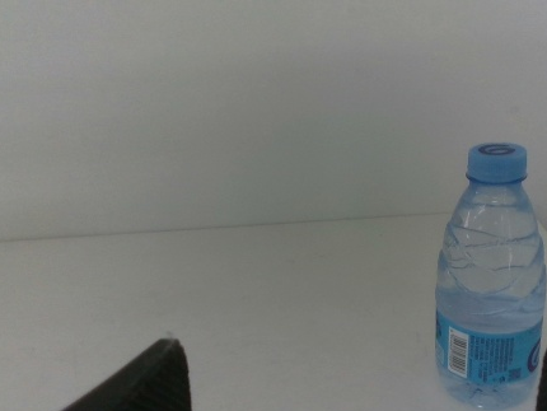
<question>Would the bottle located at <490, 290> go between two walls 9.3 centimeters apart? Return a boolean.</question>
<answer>true</answer>
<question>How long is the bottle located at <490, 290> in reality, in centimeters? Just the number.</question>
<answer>16.4</answer>
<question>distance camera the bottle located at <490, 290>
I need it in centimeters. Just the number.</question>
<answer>33.7</answer>
